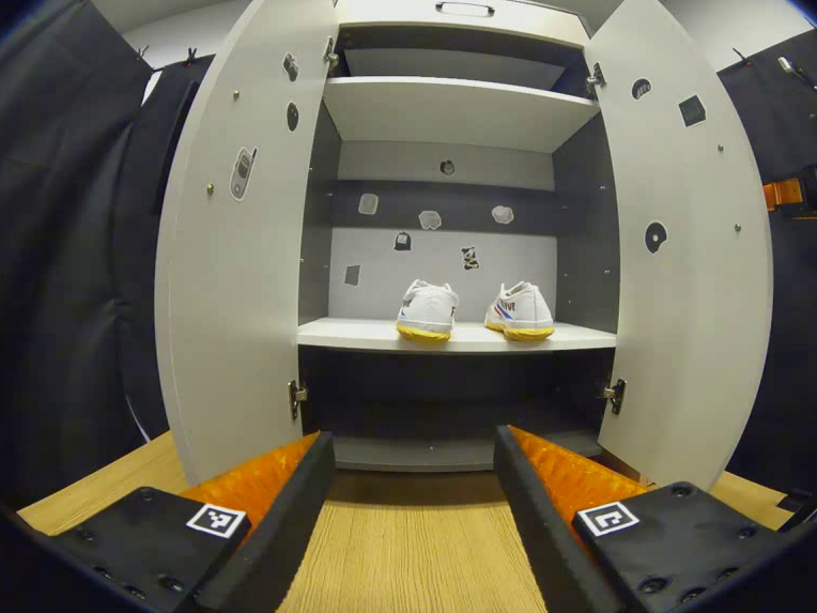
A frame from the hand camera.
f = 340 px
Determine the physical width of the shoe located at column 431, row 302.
about 6.6 cm
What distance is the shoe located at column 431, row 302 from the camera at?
about 42.1 cm
